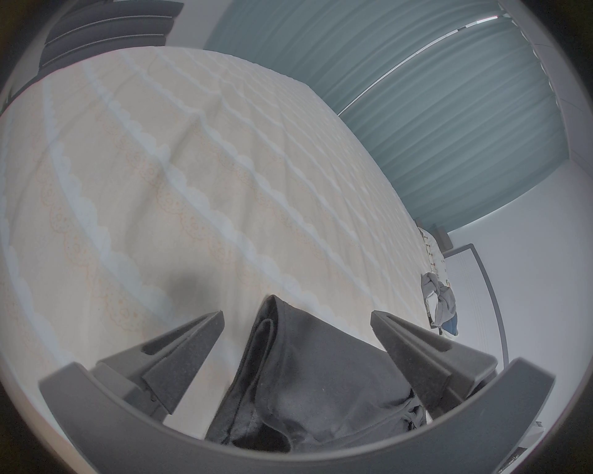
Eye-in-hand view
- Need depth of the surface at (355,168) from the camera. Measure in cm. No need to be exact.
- roughly 49 centimetres
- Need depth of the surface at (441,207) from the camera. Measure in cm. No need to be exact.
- roughly 131 centimetres
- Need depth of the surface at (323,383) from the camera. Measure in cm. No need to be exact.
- roughly 11 centimetres
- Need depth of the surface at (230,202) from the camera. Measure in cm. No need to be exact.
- roughly 14 centimetres
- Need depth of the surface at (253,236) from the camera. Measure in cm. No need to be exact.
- roughly 15 centimetres
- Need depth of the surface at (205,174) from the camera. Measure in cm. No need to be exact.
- roughly 13 centimetres
